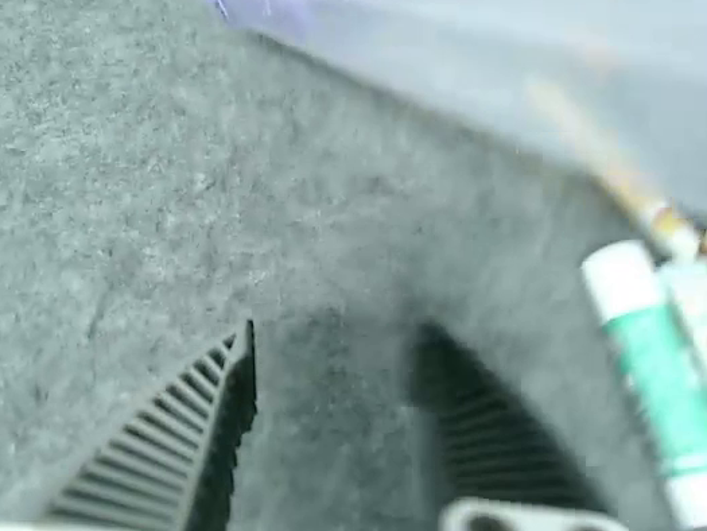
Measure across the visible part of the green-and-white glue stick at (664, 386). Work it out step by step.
Real size ≈ 1.9 cm
Endpoints: (638, 396), (702, 372)
Apparent size = √((702 − 638)² + (396 − 372)²) = 68 px
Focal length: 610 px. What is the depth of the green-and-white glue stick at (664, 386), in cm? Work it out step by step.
Distance from the camera = focal length × real size ÷ apparent size = 610 × 1.9 ÷ 68 = 17.0 cm
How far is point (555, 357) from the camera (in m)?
0.198
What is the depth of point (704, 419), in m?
0.173
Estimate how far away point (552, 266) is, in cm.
21.2
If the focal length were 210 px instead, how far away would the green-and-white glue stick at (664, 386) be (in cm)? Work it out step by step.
Distance from the camera = focal length × real size ÷ apparent size = 210 × 1.9 ÷ 68 = 5.9 cm
